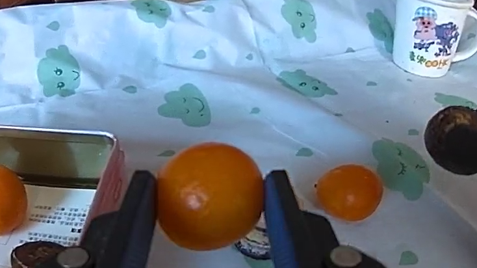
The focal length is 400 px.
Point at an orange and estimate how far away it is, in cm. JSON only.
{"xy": [212, 187], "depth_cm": 11.0}
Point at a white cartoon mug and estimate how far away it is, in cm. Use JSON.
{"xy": [432, 14], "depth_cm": 37.6}
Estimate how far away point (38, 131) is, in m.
0.224
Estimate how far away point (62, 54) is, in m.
0.383
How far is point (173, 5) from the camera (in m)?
0.437
